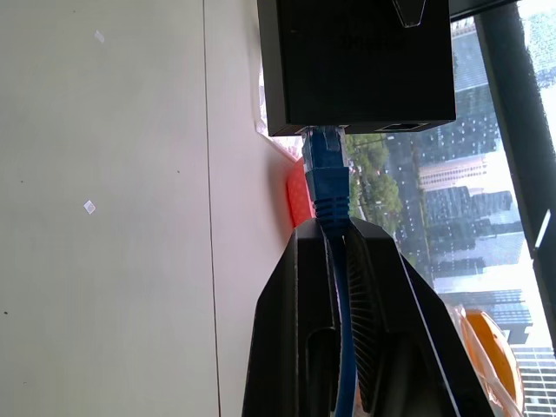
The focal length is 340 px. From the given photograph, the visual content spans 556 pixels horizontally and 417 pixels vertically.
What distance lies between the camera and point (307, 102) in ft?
0.281

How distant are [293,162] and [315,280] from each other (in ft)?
1.453

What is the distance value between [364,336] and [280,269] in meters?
0.023

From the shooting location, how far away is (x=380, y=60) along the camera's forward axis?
0.086 meters

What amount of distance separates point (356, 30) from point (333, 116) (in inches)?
0.88

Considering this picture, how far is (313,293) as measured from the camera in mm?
66

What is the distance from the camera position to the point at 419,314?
2.39 inches

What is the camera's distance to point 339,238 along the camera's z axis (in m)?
0.090

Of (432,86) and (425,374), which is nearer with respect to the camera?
(425,374)

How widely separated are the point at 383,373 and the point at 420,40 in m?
0.079

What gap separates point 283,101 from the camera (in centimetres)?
8.6

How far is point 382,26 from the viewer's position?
0.085 meters

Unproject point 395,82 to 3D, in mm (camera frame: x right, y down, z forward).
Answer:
(31, -32, 87)

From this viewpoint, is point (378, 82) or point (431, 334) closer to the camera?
point (431, 334)

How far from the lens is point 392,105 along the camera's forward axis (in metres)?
0.087

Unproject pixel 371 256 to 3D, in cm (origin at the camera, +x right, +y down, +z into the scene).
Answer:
(2.0, 1.0, 7.1)
